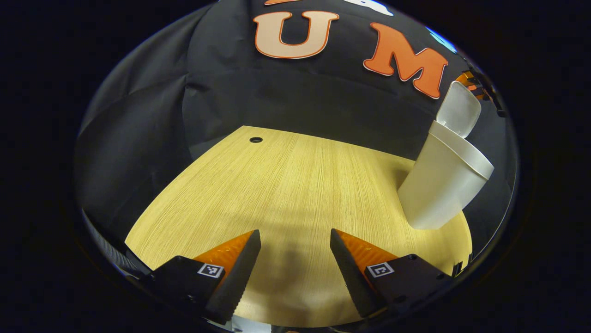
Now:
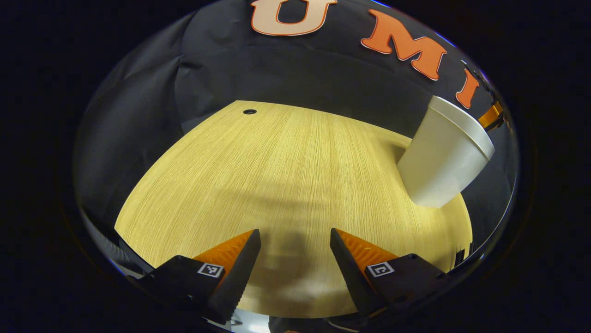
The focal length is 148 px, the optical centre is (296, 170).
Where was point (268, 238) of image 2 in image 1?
[272, 251]
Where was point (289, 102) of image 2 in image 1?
[293, 126]
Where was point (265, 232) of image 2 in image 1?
[269, 245]
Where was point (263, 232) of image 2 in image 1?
[266, 243]
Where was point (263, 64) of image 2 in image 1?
[270, 88]
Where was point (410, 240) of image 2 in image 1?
hidden
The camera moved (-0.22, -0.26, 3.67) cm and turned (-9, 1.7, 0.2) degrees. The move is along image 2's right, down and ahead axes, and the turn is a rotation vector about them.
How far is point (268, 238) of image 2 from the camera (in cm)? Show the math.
Match in image 1: (272, 251)
Lens distortion: too large to triangulate
Depth ≈ 19.5 cm
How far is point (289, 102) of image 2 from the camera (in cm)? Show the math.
Match in image 1: (293, 126)
Lens distortion: too large to triangulate
Depth ≈ 55.4 cm
